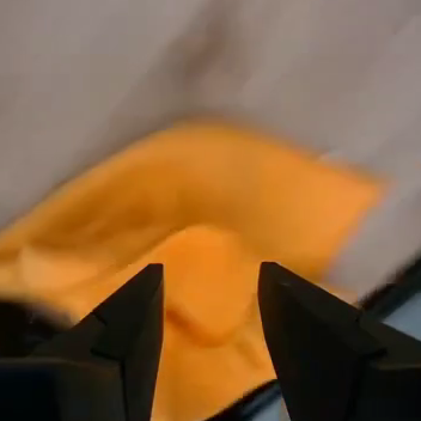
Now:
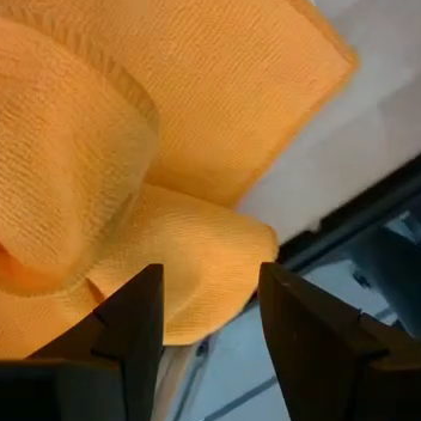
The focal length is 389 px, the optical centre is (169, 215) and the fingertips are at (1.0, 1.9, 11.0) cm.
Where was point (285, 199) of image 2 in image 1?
[356, 268]
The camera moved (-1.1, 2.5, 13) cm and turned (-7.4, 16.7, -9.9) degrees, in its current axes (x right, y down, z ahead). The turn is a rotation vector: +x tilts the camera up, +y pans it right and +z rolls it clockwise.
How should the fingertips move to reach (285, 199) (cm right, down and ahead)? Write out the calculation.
Match in image 1: (356, 268)
Lens distortion: small
Corrected for the turn = (356, 268) rotated by (7.4, -16.7, 9.9) degrees = (223, 234)
Parallax in x = 223 - 285 = -62 px
Pixels from centre = 223 - 169 = 54 px
Depth = (focal length × move right - pixels from centre × move ahead) / parallax = (389 × (-1.1) - 54 × 13) / (-62) = (-427.9 - 702) / (-62) = -1129.9 / (-62) = 18.2 cm
Right of the camera = (x - centre x) × depth / focal length = (285 - 169) × 18.2 / 389 = 5.4 cm
Down from the camera = (y - centre y) × depth / focal length = (199 - 215) × 18.2 / 389 = -0.7 cm
Offset = (right, down, depth) - fingertips = (5.4, -0.7, 18.2) - (1.0, 1.9, 11.0) = (4.4, -2.6, 7.2) cm
Between the fingers? no
